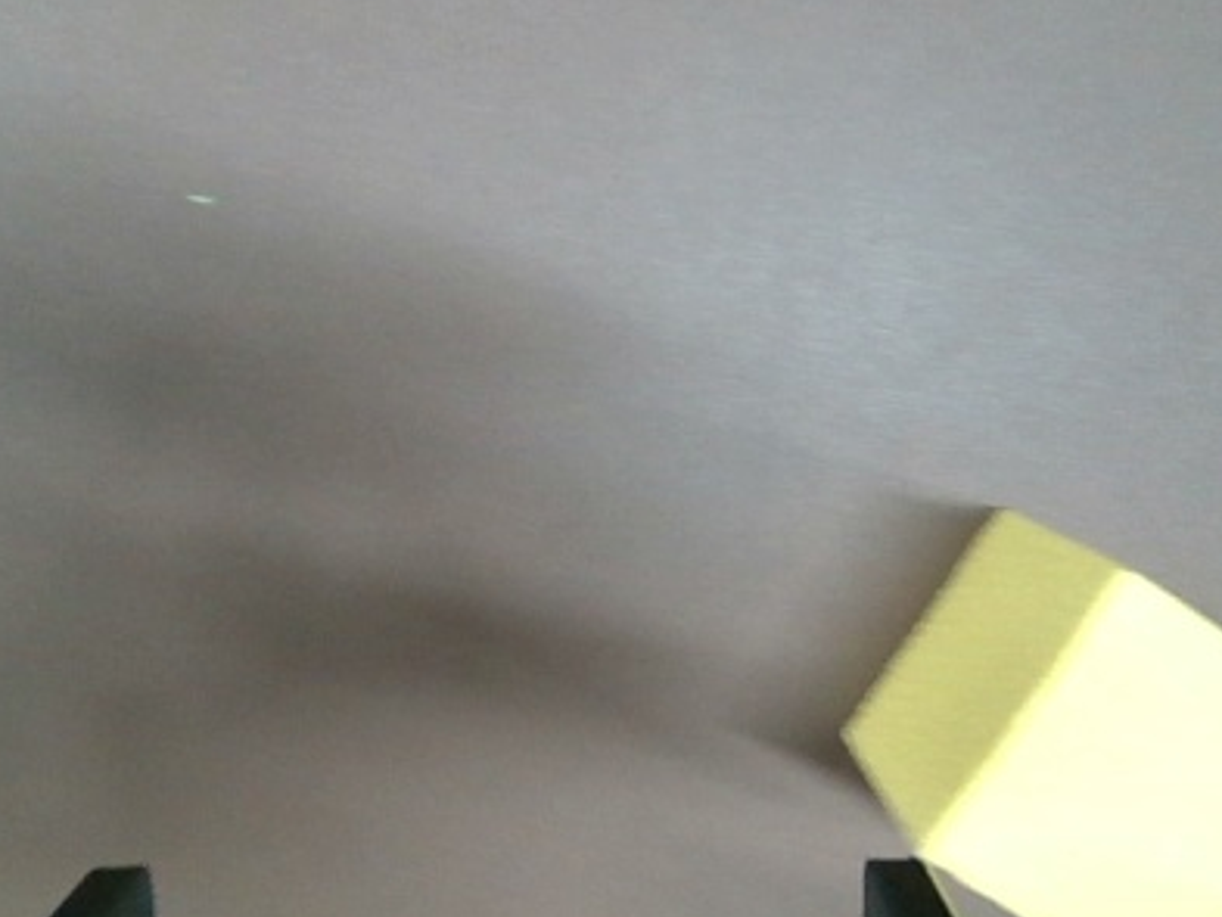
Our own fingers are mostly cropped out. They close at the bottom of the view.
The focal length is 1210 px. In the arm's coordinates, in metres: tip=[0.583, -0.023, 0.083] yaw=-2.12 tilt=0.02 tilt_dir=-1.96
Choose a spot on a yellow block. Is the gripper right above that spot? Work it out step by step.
Yellow block: at (1133, 794)
Going straight down, the gripper lands at: (527, 678)
Gap right in the picture ≈ 0.103 m
Gap up in the picture ≈ -0.005 m
Picture right, in the arm's axes = (cos(yaw), sin(yaw)) = (cos(-2.12), sin(-2.12)) = (-0.522, -0.853)
Picture up, in the arm's axes = (-sin(yaw), cos(yaw)) = (0.853, -0.522)
Move = gap right × picture right + gap up × picture up = 0.103 × (-0.522, -0.853) + (-0.005) × (0.853, -0.522) = (-0.058, -0.085) m
Target = tip + move = (0.583, -0.023) + (-0.058, -0.085) = (0.525, -0.108) m
Length of the move = √((-0.058)² + (-0.085)²) = 0.103 m
Lined up (within 0.02 m)? 0.103 ≥ 0.02, so no
